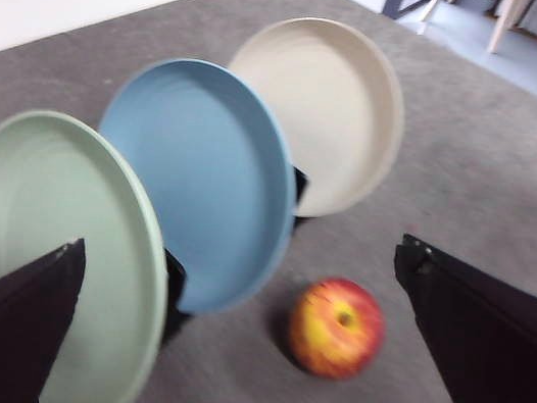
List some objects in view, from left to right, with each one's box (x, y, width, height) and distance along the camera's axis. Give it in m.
- blue plate: [99, 59, 196, 254]; 0.388 m
- beige plate: [229, 18, 175, 198]; 0.485 m
- red yellow apple: [289, 278, 95, 101]; 0.354 m

